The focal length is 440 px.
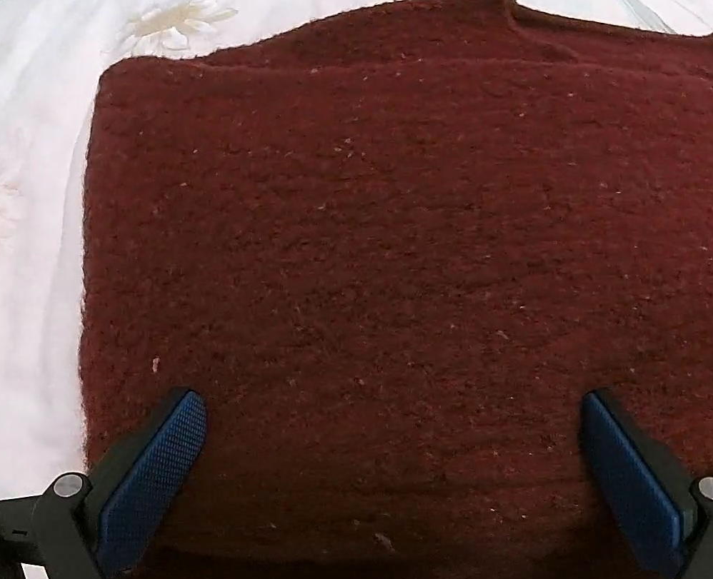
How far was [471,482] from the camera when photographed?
0.095 meters

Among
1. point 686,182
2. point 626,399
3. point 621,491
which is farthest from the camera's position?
point 686,182

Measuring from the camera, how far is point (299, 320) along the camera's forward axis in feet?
0.375

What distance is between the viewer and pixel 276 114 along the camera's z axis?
0.141m

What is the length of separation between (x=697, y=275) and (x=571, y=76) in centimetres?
9.1

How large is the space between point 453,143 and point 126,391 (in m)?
0.123

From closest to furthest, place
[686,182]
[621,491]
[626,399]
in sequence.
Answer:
[621,491] → [626,399] → [686,182]

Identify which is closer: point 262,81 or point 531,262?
point 531,262

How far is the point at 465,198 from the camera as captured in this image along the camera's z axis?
12.5 centimetres

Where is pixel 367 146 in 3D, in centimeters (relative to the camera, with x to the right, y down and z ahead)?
(0.3, -4.5, 13.4)

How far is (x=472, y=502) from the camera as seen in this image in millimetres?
93

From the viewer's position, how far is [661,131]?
5.25 inches

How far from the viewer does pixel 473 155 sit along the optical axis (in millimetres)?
131

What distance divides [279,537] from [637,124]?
18.0 centimetres

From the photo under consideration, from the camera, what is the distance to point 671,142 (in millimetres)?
131

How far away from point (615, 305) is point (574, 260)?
18mm

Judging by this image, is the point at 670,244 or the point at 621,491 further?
the point at 670,244

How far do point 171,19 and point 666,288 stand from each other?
27.4 cm

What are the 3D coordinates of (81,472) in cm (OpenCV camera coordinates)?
(-8.7, 5.8, 11.0)

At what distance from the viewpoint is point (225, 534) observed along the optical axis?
0.093 m

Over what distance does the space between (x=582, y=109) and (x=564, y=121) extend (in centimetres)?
1.2

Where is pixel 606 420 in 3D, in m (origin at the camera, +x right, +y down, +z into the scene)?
(0.058, 0.032, 0.088)

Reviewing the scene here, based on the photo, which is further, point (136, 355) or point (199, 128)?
point (199, 128)
